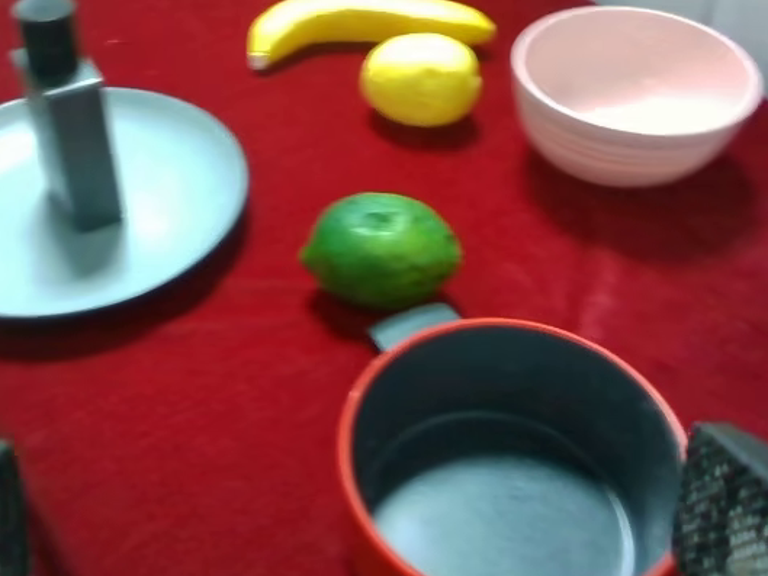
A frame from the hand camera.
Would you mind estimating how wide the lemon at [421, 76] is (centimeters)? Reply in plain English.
Width-wise, the lemon at [421, 76] comes in at 8.6 cm.

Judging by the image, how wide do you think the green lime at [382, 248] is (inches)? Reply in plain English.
Side to side, the width of the green lime at [382, 248] is about 3.1 in.

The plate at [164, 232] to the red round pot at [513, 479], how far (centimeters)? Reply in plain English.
The plate at [164, 232] and the red round pot at [513, 479] sit about 25.6 cm from each other.

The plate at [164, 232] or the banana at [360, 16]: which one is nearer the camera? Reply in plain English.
Between the plate at [164, 232] and the banana at [360, 16], the one that comes first in depth is the plate.

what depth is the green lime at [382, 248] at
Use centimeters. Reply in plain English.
From the lens, the green lime at [382, 248] is about 47.4 cm away.

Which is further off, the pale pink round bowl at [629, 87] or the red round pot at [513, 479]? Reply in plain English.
Seen from the camera, of the pale pink round bowl at [629, 87] and the red round pot at [513, 479] the further one is the pale pink round bowl.

